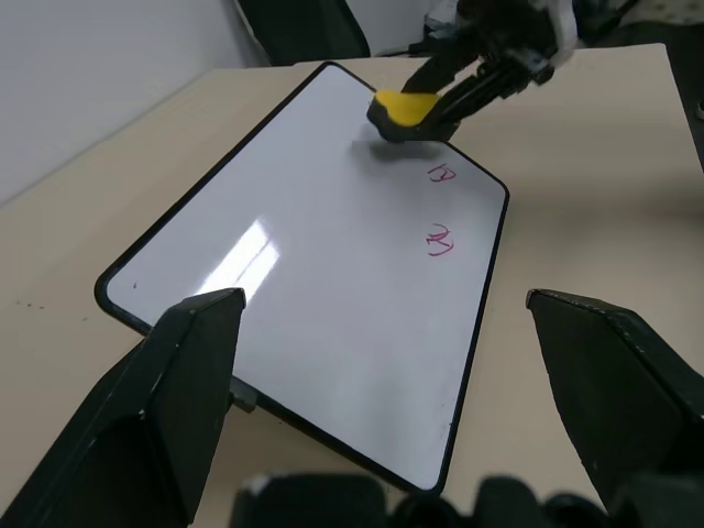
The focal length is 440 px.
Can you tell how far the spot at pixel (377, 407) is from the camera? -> approximately 250mm
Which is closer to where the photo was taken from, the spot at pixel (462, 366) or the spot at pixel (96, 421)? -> the spot at pixel (96, 421)
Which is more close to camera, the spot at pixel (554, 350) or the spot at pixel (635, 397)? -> the spot at pixel (635, 397)
